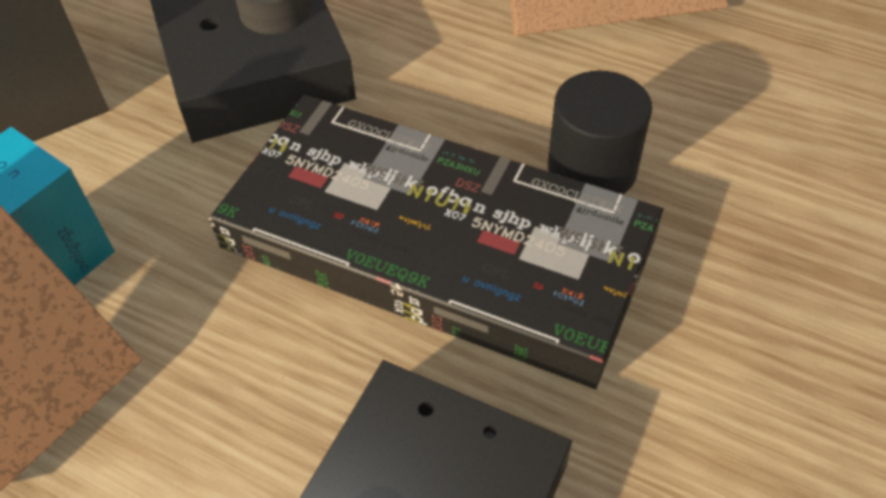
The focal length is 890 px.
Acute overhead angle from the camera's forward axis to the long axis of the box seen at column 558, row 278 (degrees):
64
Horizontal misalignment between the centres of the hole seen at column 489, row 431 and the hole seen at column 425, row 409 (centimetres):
2.3
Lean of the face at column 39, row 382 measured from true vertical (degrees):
40
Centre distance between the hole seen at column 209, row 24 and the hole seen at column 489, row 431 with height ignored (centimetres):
23.9
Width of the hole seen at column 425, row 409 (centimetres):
0.5
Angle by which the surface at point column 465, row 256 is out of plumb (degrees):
90
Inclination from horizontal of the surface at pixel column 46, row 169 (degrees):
0
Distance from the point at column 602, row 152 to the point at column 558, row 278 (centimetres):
5.8
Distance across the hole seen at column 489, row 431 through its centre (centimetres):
0.5
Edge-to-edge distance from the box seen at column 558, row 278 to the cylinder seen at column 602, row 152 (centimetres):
0.7
